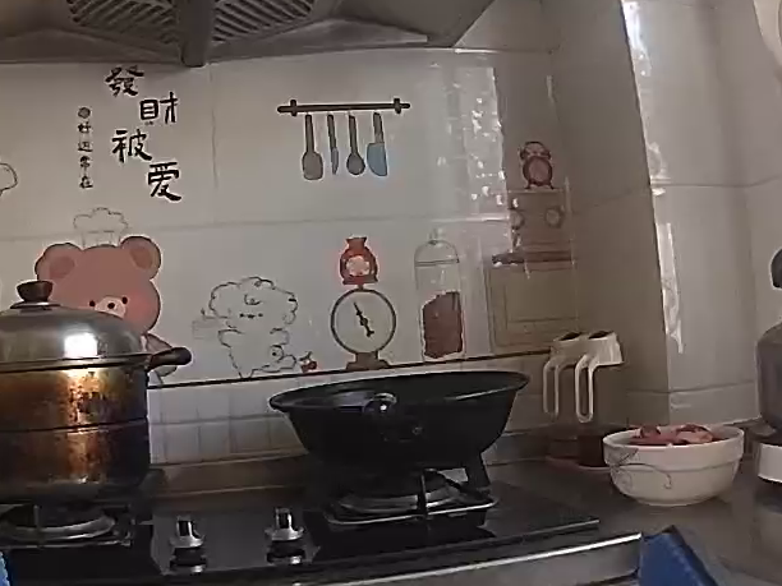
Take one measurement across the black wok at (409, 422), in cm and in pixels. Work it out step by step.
Physical size ≈ 24.9 cm
Endpoints: (297, 434), (508, 413)
Size in pixels = √((508 - 297)² + (434 - 413)²) = 212 px
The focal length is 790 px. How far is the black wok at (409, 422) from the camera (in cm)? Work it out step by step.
Depth = focal length × physical size / size in pixels = 790 × 24.9 / 212 = 92.8 cm
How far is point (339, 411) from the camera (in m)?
0.87
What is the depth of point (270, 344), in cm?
121.1
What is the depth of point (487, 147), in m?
1.29
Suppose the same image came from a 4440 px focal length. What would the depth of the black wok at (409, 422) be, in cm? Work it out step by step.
Depth = focal length × physical size / size in pixels = 4440 × 24.9 / 212 = 521.5 cm
